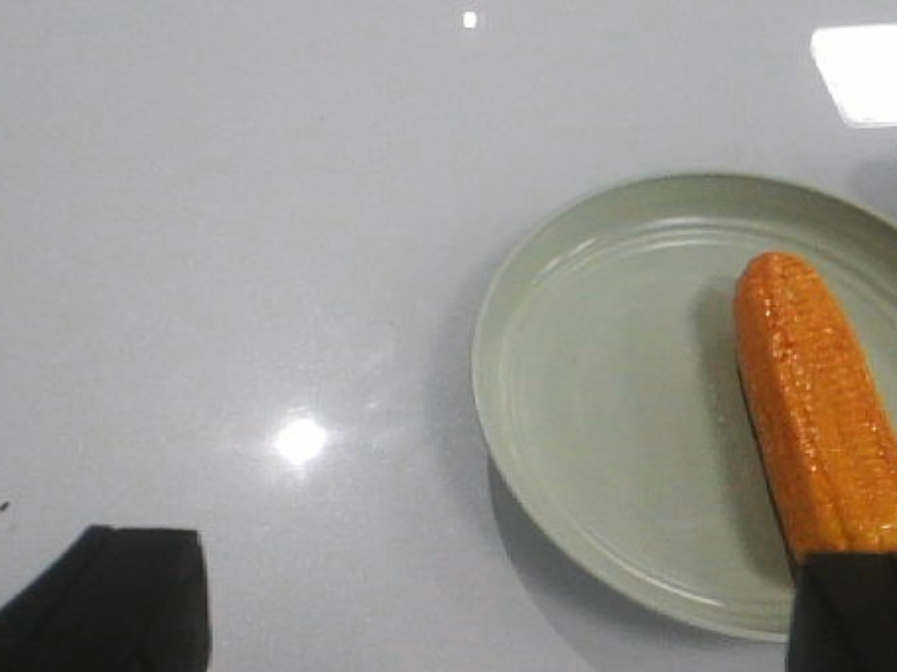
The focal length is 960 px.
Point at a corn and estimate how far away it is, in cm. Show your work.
Location: (838, 473)
Opposite edges: (757, 434), (877, 397)
Apparent size = √((877 − 757)² + (434 − 397)²) = 126 px
Actual size ≈ 4.0 cm
Depth = focal length × actual size / apparent size = 960 × 4.0 / 126 = 30.5 cm
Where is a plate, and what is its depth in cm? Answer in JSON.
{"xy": [606, 387], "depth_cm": 35.8}
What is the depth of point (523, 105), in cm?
44.9
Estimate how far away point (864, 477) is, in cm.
30.0
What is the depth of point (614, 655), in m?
0.309
